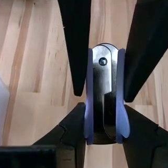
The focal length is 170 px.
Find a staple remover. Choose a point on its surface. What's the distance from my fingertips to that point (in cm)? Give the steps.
Where the fingertips would meet: at (104, 115), depth ≈ 11.0 cm
Staple remover: at (103, 95), depth ≈ 9.4 cm
Ahead = object depth − fingertip depth = 9.4 − 11.0 = -1.6 cm
Right of the fingertips ≈ -0.2 cm
Down from the fingertips ≈ -1.4 cm
Straight-line distance = √(ahead² + right² + down²) = √((-1.6)² + (-0.2)² + (-1.4)²) = 2.1 cm
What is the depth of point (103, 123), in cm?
9.4
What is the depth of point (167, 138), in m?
0.064
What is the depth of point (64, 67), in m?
0.343
